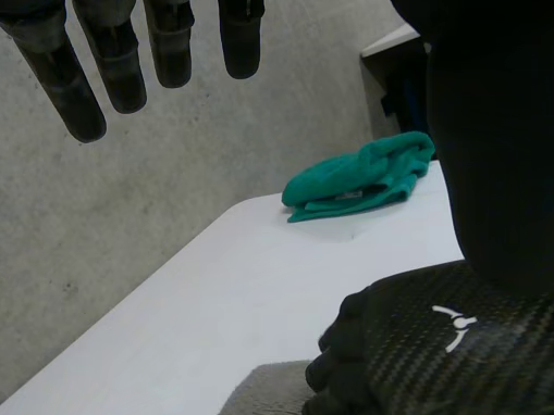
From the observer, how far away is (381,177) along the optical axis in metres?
0.633

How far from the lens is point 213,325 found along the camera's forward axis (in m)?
0.519

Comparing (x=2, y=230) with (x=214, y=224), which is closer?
(x=2, y=230)

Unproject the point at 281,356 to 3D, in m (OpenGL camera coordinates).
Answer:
(0.004, -0.148, -0.415)

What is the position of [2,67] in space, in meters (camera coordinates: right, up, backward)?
(-0.407, 0.208, -0.619)

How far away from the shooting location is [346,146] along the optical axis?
1501mm

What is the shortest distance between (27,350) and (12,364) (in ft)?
0.088

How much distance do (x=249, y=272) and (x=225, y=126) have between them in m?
0.485

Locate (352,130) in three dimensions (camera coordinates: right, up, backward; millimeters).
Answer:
(266, 272, -1555)

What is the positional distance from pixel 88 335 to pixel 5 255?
0.562 feet

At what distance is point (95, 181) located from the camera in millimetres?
716

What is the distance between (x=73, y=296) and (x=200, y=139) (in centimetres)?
43.3

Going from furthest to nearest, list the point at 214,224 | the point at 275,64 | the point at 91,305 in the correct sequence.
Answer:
the point at 275,64 → the point at 214,224 → the point at 91,305

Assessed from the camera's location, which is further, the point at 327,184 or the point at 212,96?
the point at 212,96

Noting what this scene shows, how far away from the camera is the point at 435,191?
62.7 cm

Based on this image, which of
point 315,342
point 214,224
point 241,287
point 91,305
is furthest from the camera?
point 214,224

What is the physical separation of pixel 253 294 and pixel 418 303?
1.226 ft

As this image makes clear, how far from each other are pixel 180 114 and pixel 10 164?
36.7cm

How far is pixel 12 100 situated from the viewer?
2.046ft

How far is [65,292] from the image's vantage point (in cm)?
64.8

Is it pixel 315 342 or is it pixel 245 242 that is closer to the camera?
pixel 315 342

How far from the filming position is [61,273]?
2.121 ft

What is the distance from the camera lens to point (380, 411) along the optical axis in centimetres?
17.5
